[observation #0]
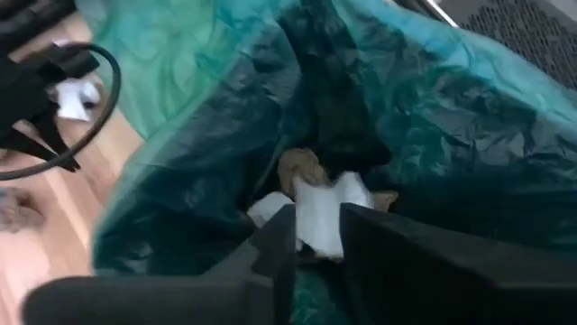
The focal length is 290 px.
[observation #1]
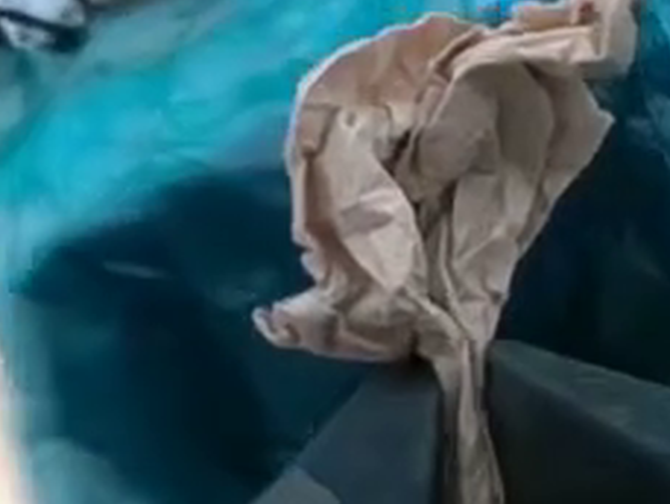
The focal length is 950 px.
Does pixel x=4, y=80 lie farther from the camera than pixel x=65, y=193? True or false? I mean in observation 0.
false
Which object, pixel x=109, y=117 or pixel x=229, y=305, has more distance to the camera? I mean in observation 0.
pixel x=109, y=117
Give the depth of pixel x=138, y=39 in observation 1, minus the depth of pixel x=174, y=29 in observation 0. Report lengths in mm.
189 mm
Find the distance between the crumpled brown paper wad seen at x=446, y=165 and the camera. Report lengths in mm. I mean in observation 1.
112 mm
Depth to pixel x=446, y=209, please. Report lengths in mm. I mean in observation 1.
113 mm
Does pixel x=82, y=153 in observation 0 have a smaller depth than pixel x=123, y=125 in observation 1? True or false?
true
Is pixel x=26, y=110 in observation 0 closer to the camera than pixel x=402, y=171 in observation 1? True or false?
false
